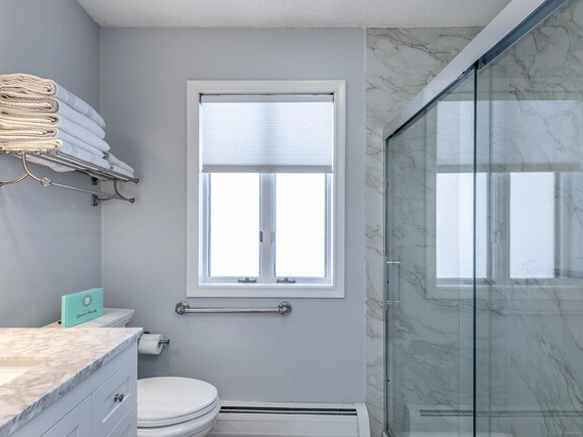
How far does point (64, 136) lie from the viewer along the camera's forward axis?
1.33 m

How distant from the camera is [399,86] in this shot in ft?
6.95

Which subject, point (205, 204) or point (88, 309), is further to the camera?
point (205, 204)

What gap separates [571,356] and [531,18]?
76 centimetres

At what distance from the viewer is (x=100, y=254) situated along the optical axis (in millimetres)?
2104

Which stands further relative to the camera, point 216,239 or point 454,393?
point 216,239

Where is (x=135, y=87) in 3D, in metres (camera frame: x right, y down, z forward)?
(-0.83, -0.70, 2.11)

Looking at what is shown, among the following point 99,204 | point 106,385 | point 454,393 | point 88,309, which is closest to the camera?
point 106,385

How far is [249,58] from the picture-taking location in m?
2.10

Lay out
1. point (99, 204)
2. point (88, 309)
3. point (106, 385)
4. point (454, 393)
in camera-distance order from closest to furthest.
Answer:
point (106, 385)
point (454, 393)
point (88, 309)
point (99, 204)

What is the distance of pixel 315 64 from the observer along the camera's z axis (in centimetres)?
210

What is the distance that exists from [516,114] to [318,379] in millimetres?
1619

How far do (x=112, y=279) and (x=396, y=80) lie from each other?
184cm

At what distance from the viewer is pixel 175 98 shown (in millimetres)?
2108

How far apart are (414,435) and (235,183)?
1471 mm

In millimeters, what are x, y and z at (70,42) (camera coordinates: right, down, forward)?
(-1010, -804, 1799)

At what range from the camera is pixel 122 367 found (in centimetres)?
114

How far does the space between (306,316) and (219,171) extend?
0.90m

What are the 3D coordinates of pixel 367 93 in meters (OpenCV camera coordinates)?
(0.40, -0.66, 2.11)

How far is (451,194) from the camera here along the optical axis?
140 cm

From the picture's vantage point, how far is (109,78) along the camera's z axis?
2.11 metres

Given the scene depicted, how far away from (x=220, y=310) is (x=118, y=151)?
100cm

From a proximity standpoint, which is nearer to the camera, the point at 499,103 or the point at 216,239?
the point at 499,103
